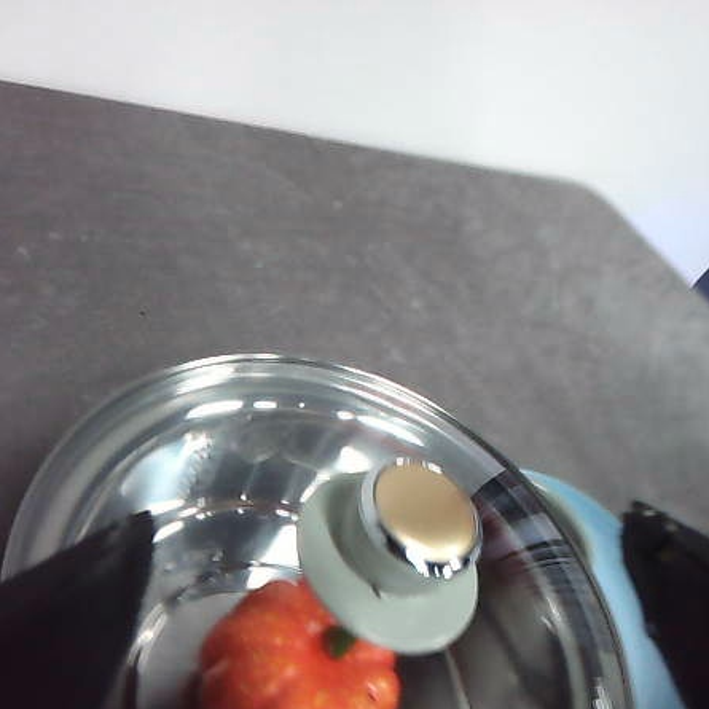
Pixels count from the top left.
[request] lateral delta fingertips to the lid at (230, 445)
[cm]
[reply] Left by 7.4 cm
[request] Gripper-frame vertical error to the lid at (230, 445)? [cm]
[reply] Down by 7.0 cm
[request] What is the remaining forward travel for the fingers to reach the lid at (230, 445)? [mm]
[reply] 184 mm
